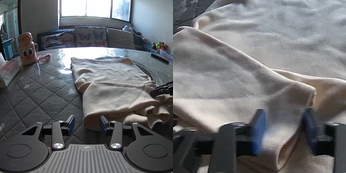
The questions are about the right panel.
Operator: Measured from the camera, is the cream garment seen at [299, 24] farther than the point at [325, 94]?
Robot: yes
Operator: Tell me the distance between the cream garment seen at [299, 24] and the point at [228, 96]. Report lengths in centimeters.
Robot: Just about 12.8 centimeters.
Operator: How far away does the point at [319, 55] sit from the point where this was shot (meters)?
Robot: Around 0.214 meters.
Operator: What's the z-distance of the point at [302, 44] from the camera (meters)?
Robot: The camera is 0.229 meters from the point at [302, 44].
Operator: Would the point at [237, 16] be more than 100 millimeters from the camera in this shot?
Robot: yes
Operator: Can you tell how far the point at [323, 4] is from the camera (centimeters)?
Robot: That's 26.3 centimeters.
